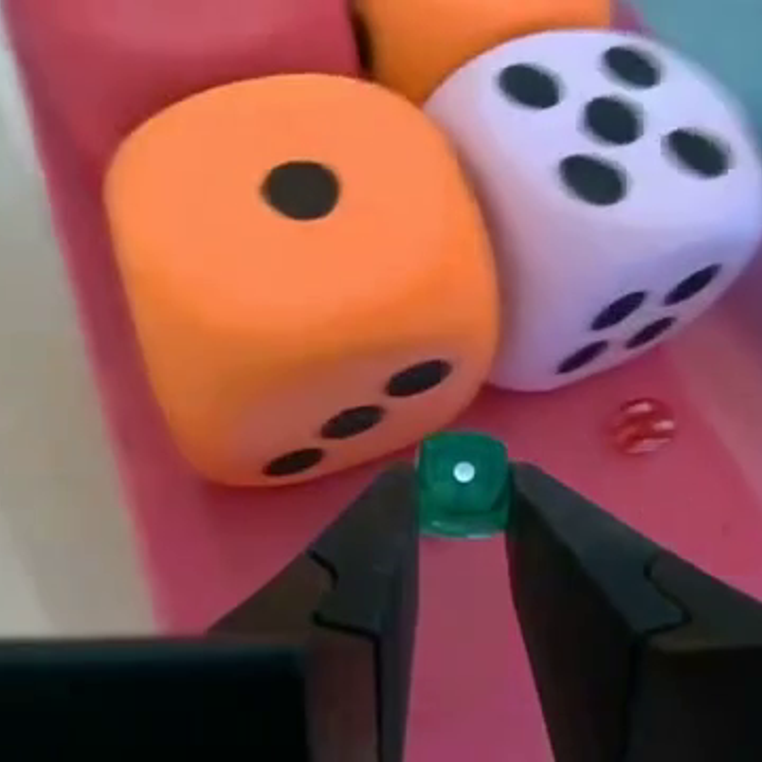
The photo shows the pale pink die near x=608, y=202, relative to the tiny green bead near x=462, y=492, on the right.
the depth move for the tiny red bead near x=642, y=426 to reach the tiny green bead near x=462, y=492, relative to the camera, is closer
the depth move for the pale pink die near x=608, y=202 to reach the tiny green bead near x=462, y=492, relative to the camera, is closer
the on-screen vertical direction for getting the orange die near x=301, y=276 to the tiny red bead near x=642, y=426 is down
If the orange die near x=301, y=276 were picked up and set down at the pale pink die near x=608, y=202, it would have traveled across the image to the right.
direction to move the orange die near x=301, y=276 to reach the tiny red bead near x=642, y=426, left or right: right
